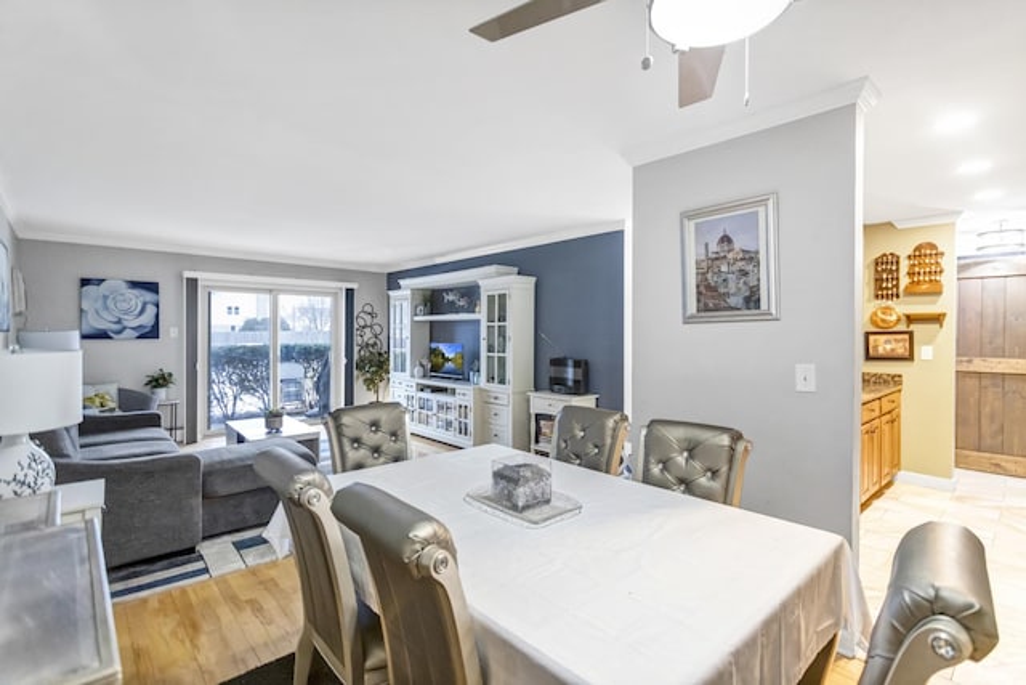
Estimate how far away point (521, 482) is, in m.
1.730
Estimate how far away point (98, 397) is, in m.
5.047
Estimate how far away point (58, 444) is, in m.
2.908
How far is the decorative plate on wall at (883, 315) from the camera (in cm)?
462.9
